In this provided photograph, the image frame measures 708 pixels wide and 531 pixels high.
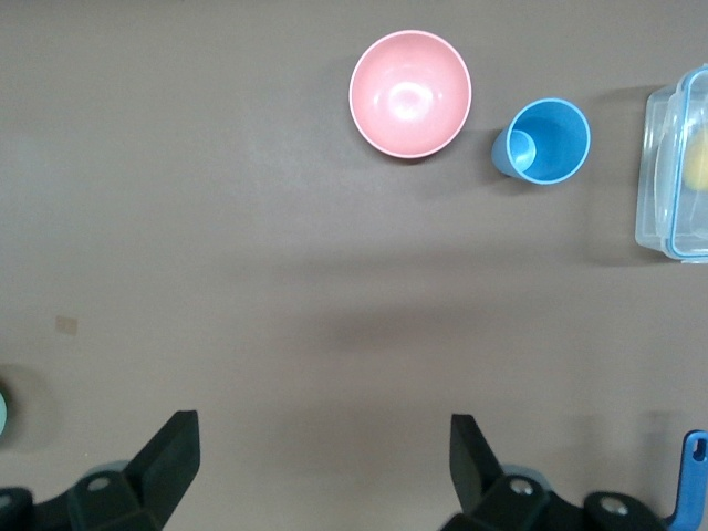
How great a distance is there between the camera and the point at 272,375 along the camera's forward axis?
0.584 metres

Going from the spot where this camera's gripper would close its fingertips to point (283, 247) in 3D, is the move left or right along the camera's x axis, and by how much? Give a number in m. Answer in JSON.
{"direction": "left", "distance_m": 0.084}

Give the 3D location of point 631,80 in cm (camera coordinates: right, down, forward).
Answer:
(33.1, -22.6, 51.2)

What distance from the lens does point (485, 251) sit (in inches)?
21.63

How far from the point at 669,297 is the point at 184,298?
2.096 feet

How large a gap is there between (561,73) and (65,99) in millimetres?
615

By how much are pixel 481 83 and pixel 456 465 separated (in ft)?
1.611

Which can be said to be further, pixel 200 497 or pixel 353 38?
pixel 200 497

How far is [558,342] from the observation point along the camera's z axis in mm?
566

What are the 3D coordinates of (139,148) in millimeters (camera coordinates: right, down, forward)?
(-276, -151, 541)

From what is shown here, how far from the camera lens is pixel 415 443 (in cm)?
59.4

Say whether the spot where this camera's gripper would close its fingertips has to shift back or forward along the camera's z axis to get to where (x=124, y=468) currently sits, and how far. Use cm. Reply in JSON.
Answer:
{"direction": "back", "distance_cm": 5.0}

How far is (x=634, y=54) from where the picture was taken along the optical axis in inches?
19.98

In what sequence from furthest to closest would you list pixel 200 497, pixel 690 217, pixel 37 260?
pixel 200 497
pixel 37 260
pixel 690 217

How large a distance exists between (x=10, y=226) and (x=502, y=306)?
65.9 centimetres

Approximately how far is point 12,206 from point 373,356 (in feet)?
1.693

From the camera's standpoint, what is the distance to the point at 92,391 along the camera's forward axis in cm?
59.7

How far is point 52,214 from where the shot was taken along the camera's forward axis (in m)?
0.558

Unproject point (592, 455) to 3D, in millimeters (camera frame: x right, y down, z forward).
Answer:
(327, 261, 590)

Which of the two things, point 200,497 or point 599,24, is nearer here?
point 599,24

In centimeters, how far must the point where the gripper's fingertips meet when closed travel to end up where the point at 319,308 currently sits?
40.5

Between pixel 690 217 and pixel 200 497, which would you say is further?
pixel 200 497

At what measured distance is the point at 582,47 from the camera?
0.508 metres

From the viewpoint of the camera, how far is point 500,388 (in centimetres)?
57.8

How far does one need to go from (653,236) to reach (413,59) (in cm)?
35.6

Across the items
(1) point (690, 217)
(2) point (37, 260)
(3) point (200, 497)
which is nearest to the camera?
(1) point (690, 217)

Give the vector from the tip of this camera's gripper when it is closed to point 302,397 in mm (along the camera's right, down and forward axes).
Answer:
(-64, 120, 424)
